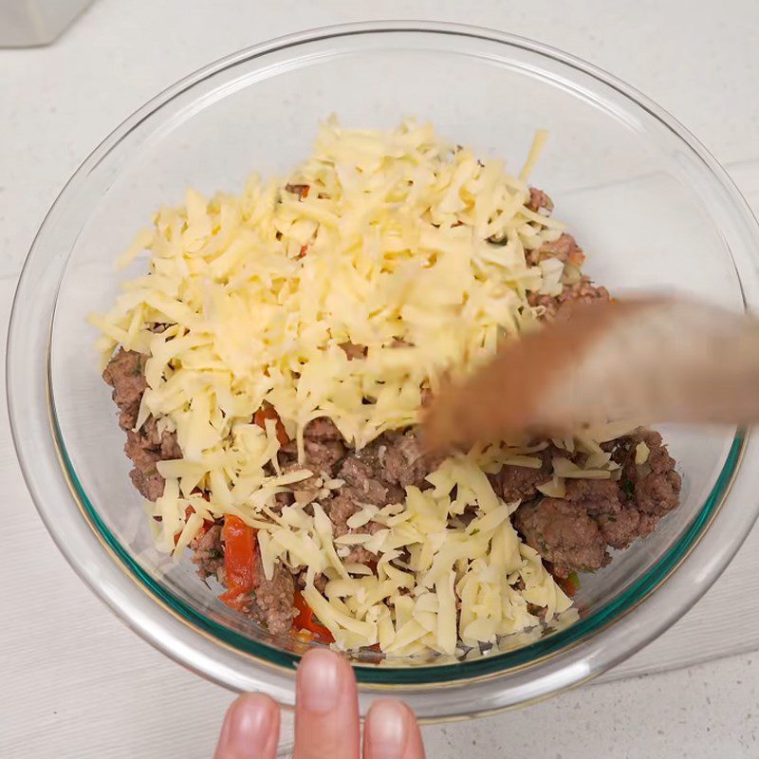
Before I go further, how long is the red bell pepper piece at <238, 560>? (Unit: mm) Answer in JSON. -> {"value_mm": 29}
The red bell pepper piece at <238, 560> less wide than 20 mm? Answer in JSON. -> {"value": true}
I need the width of the pile of grated cheese. (Unit: mm) Answer in JSON. -> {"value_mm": 159}
